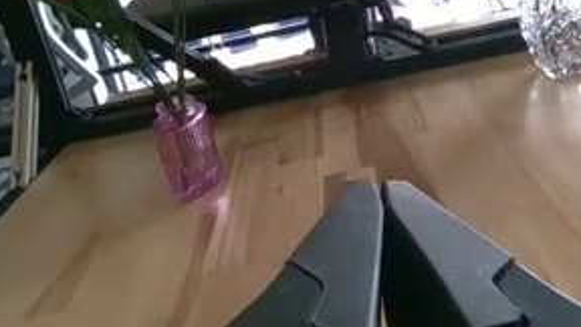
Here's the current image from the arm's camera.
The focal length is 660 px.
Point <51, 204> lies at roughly 65 cm from the camera.
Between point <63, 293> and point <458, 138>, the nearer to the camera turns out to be point <63, 293>.
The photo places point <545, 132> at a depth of 54 cm.
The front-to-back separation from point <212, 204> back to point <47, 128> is 23 cm.
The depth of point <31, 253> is 57 cm.
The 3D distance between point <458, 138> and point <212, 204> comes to 22 cm.
